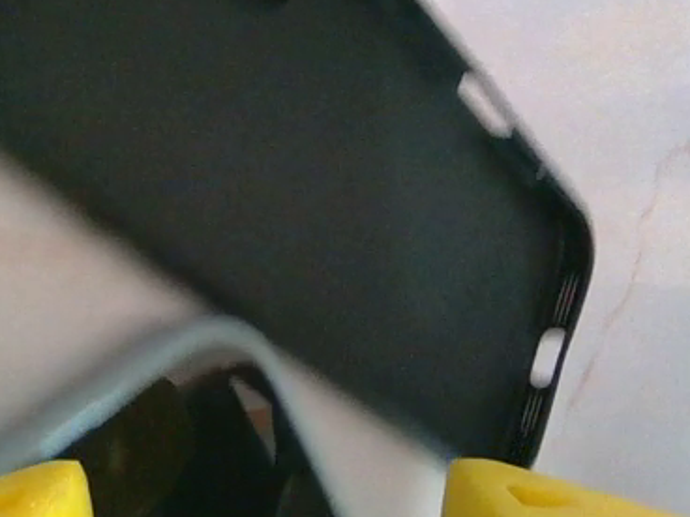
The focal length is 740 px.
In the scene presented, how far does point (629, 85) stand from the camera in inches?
9.04

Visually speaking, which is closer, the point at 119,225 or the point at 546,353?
the point at 119,225

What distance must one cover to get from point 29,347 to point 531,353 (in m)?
0.12

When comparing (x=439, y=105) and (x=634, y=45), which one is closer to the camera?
(x=439, y=105)

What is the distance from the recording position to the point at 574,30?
0.683 feet

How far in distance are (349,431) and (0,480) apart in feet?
0.26

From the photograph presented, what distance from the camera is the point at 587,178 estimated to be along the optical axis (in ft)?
0.69

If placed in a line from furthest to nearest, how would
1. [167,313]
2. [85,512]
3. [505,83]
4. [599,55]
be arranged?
1. [599,55]
2. [505,83]
3. [167,313]
4. [85,512]

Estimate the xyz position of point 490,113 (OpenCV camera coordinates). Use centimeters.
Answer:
(3.4, -3.4, 17.7)

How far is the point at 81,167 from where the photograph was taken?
0.10 metres

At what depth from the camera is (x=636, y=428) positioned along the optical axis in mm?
227

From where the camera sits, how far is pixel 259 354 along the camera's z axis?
0.13 metres

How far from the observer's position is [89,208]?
0.345 feet

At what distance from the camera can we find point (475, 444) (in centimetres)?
16.9

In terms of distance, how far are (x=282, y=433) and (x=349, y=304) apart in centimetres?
2.8

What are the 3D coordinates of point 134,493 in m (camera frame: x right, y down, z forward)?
(-0.031, 0.035, 0.107)

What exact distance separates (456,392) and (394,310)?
27 mm

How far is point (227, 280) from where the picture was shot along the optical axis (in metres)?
0.12

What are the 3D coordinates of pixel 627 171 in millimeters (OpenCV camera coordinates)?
(82, -26, 227)

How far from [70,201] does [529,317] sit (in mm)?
119

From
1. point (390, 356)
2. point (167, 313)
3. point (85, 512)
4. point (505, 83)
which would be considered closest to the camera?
point (85, 512)

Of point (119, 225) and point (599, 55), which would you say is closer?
point (119, 225)

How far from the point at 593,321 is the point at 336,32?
0.12 metres
